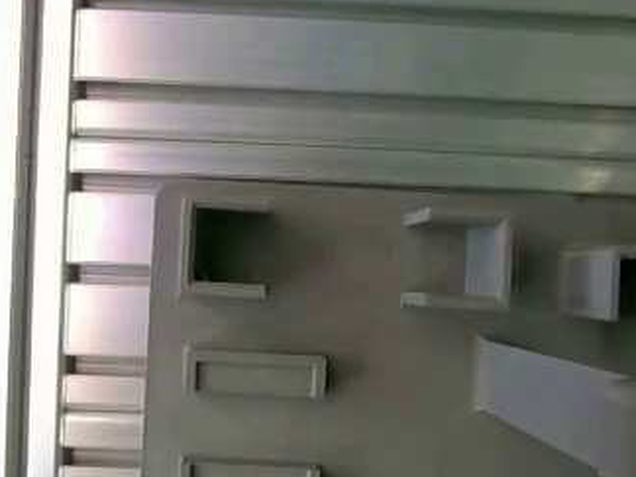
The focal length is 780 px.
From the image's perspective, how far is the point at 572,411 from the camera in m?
0.255

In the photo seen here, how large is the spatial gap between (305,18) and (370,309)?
0.427ft

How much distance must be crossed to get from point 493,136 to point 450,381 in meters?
0.110

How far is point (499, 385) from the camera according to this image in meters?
0.319

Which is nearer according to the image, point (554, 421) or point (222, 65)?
point (554, 421)

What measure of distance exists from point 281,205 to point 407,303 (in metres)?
0.068

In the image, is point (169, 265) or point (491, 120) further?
point (491, 120)

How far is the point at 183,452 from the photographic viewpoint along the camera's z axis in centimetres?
32.4

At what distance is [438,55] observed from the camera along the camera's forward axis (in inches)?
13.84

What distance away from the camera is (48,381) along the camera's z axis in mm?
326

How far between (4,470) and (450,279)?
0.690 feet

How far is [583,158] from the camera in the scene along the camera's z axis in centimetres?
35.9

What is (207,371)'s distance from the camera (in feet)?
1.048

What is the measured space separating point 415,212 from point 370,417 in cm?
9.0

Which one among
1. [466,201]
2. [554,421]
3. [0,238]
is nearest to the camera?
[554,421]

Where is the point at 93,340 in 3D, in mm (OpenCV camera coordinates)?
(-98, 45, 329)

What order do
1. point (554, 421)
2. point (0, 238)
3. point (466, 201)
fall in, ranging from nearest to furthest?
point (554, 421), point (0, 238), point (466, 201)

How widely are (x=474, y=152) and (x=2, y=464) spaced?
0.813 feet

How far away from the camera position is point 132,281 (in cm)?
33.4

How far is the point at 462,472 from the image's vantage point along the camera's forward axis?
0.340 metres

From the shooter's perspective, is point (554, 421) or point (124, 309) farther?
point (124, 309)

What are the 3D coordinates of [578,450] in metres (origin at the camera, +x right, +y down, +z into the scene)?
(0.082, 0.067, 0.251)

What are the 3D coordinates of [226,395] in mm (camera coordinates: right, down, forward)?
(-39, 67, 327)
